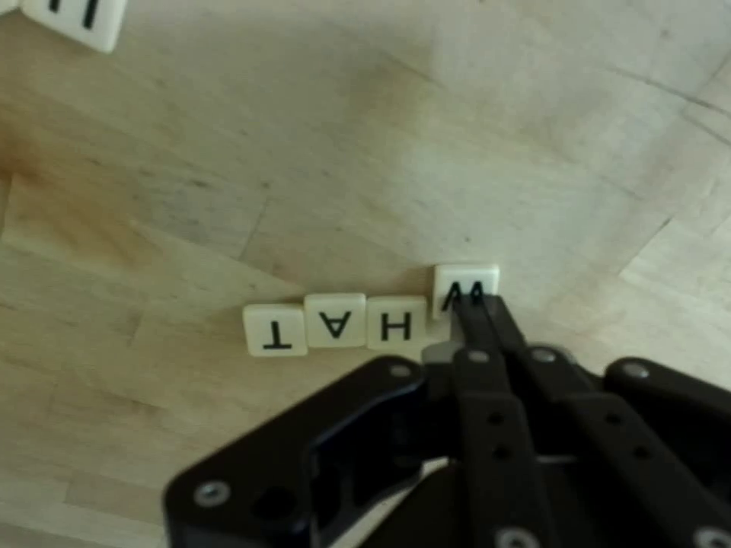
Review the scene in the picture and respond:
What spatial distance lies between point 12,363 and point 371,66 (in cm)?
14.9

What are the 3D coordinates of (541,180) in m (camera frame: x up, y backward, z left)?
(0.025, -0.150, -0.048)

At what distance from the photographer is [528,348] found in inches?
5.11

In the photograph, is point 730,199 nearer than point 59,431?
Yes

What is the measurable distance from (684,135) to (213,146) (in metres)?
0.122

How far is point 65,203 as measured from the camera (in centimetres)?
15.1

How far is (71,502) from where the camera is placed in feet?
0.744

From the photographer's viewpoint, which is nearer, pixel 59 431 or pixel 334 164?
pixel 334 164

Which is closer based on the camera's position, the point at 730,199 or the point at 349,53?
the point at 349,53

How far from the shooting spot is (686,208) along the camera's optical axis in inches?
6.16

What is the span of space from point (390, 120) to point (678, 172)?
8.0cm

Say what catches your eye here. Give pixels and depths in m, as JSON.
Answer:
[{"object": "table", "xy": [225, 167], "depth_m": 0.146}, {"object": "block", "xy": [336, 320], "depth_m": 0.172}]

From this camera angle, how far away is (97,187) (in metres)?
0.149

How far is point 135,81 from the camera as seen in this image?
0.133 metres

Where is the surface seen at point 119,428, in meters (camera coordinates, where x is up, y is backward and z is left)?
(-0.056, -0.203, 0.089)

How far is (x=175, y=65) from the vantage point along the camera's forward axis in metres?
0.131

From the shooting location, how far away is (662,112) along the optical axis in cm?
14.1
